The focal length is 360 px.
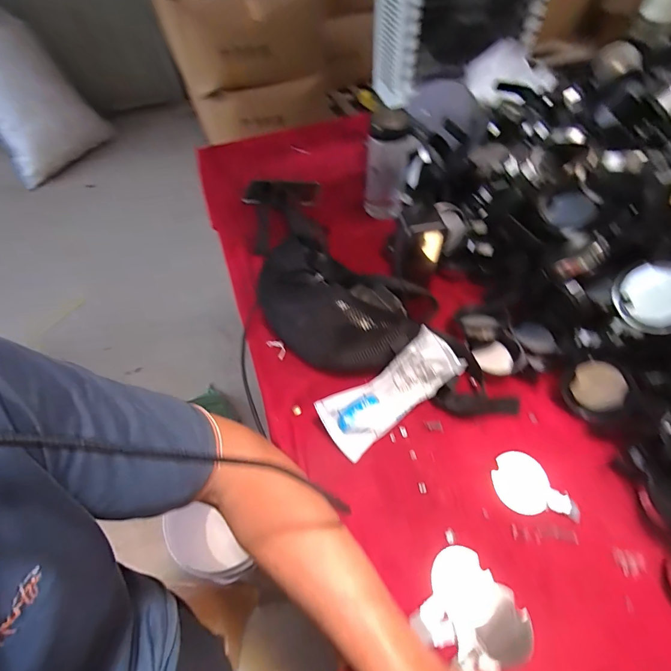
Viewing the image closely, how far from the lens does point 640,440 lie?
40.5 centimetres

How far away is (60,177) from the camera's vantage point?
2.208 metres

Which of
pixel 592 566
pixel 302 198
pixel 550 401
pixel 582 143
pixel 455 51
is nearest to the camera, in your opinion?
pixel 592 566

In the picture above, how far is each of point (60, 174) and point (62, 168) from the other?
4.5 cm

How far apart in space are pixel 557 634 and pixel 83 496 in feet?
1.365

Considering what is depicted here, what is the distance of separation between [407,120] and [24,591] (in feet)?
2.190

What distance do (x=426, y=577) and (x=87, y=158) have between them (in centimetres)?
279.5

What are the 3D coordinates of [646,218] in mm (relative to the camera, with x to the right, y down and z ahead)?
(330, -124, 386)

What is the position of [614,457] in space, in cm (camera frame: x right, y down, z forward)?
(31.6, 13.8, 41.2)

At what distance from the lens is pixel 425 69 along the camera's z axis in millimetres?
1440

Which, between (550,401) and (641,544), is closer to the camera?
(641,544)

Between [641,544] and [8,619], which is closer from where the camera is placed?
[8,619]

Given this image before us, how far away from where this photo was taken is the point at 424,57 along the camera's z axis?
1401 mm

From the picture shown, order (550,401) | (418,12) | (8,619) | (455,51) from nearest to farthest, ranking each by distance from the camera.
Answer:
1. (8,619)
2. (550,401)
3. (418,12)
4. (455,51)

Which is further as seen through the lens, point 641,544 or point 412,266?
point 412,266

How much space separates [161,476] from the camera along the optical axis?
28.9cm

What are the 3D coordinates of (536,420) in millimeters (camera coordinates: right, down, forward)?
(241, 102, 437)

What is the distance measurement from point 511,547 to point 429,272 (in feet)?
1.132

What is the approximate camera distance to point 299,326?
0.507 metres

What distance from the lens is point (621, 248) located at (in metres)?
0.410

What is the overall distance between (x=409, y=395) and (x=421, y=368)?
39mm

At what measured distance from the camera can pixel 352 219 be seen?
719mm

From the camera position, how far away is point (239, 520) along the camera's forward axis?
0.341 m
